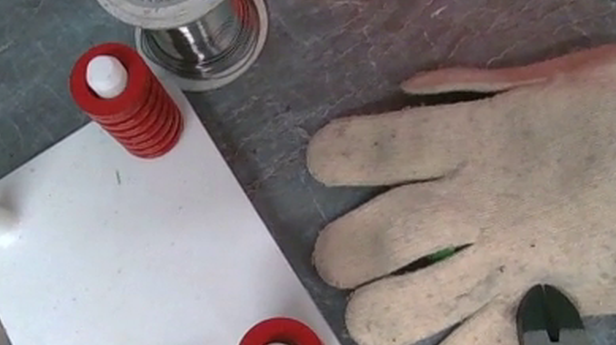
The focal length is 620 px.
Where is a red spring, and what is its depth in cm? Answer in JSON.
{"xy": [144, 121], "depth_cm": 23.7}
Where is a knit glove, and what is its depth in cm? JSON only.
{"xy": [577, 182], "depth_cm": 22.5}
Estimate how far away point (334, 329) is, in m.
0.259
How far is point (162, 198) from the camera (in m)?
0.266
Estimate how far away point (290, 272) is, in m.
0.253
